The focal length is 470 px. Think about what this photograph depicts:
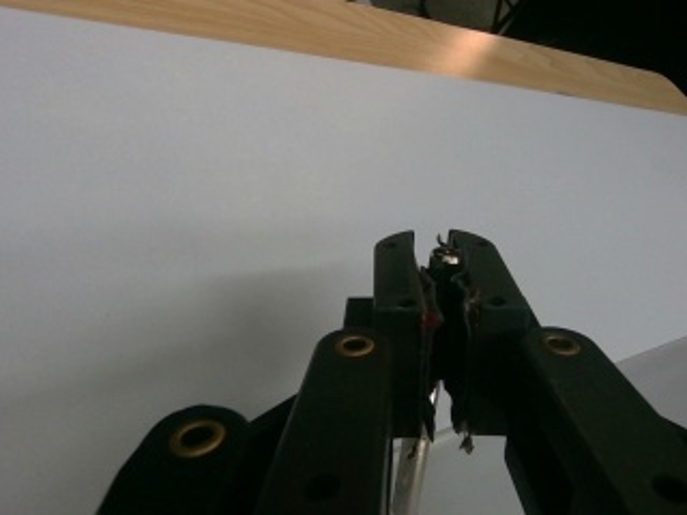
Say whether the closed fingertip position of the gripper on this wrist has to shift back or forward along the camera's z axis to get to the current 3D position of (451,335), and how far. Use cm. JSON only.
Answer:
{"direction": "back", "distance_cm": 2.3}

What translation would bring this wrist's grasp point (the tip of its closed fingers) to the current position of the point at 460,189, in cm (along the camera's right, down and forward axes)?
(3.1, -3.2, 9.1)

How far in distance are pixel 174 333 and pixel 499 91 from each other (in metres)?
0.230

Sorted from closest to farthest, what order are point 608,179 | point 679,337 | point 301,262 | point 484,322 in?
point 484,322 → point 301,262 → point 679,337 → point 608,179

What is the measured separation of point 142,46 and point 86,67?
24 mm

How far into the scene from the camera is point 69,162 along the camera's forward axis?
140mm

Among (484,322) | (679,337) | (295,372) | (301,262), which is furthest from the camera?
(679,337)

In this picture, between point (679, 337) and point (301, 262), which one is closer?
point (301, 262)

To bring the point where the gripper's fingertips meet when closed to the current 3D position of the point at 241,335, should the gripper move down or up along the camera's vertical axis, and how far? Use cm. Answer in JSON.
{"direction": "down", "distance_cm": 1.9}

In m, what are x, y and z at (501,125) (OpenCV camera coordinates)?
(0.086, -0.072, 0.246)

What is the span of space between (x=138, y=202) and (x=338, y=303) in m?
0.065

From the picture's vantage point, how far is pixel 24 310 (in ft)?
0.375

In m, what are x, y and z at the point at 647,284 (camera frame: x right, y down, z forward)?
(0.150, 0.013, 0.217)

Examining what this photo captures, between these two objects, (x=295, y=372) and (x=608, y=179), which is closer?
(x=295, y=372)

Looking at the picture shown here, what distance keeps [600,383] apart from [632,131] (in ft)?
1.064

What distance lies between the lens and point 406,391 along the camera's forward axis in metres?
0.080

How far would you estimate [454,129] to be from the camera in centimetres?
22.6

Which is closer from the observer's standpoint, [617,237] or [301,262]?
[301,262]

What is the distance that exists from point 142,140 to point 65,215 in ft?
0.118

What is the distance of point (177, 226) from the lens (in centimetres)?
14.1

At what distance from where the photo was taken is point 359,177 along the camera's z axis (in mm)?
182

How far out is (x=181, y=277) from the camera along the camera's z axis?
132mm

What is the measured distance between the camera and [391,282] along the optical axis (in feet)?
0.283

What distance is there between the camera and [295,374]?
12.9 cm

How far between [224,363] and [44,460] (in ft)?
0.133

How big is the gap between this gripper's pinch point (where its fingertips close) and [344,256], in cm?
5.1

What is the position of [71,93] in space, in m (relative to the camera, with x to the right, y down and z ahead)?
(-0.085, -0.051, 0.154)
